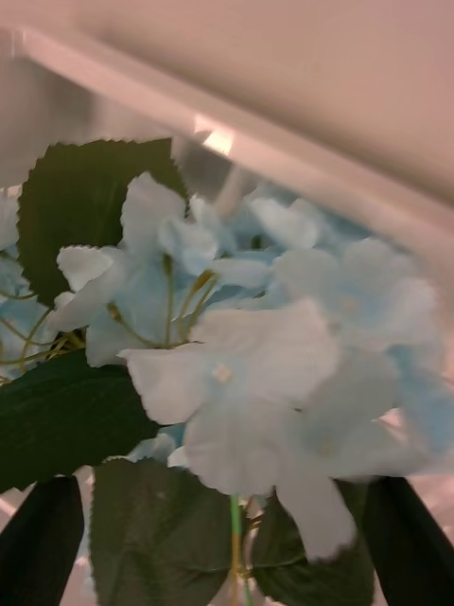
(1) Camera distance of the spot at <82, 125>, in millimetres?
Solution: 217mm.
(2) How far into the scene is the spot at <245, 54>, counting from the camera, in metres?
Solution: 0.174m.
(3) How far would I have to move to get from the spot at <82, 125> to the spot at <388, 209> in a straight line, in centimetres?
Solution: 17.8cm.
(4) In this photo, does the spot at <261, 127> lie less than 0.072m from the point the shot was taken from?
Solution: No.
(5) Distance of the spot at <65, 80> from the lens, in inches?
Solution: 7.8in.
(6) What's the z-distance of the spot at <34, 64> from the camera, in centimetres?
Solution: 18.4cm.
